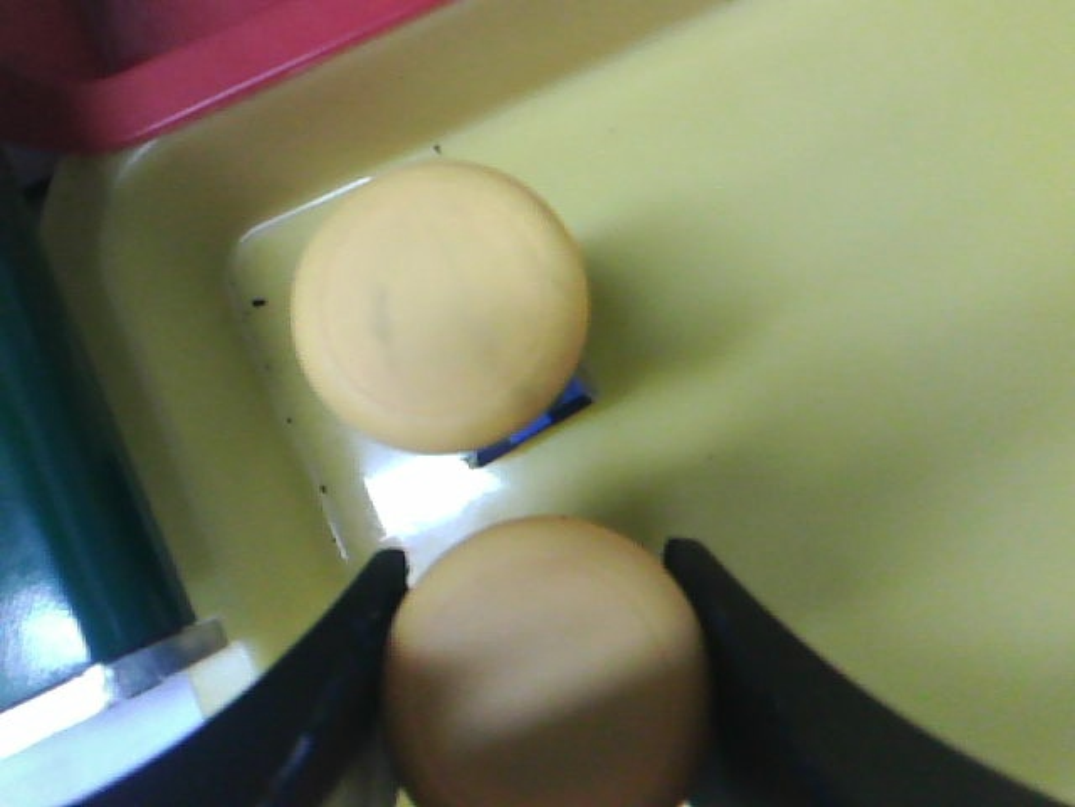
Can you tell whether the yellow button located at (442,301) is broader than 6 cm?
[A] No
[B] Yes
Answer: A
the depth at the yellow button located at (442,301)?
[A] 3.0 cm
[B] 6.8 cm
[C] 4.5 cm
[D] 10.2 cm
Answer: D
